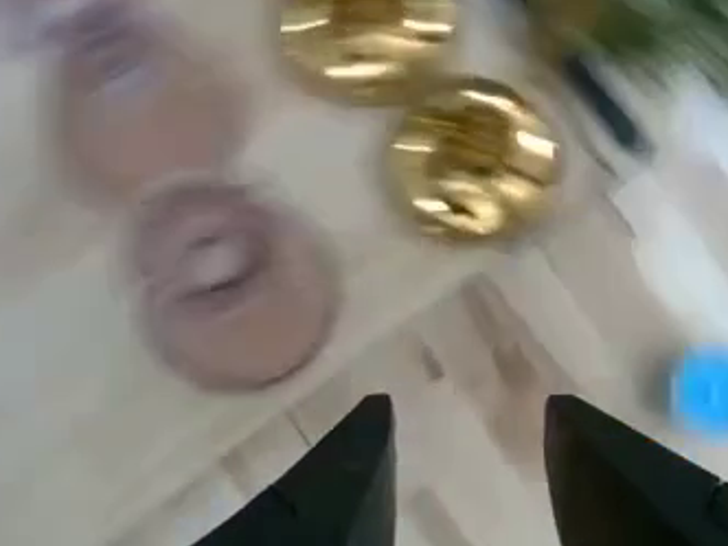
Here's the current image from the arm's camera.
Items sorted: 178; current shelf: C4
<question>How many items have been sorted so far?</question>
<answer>178 items</answer>
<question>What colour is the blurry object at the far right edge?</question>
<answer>Bright blue</answer>
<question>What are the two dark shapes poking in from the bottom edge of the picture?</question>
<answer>They look like the dark fingers of the gripper.</answer>
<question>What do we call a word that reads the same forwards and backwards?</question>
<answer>It is called a palindrome.</answer>
<question>Determine the distance from the point @ (713, 391) to the point at (310, 270).</question>
<answer>248 mm</answer>
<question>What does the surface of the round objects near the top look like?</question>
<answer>It is smooth and shiny, with bright reflections like polished metal.</answer>
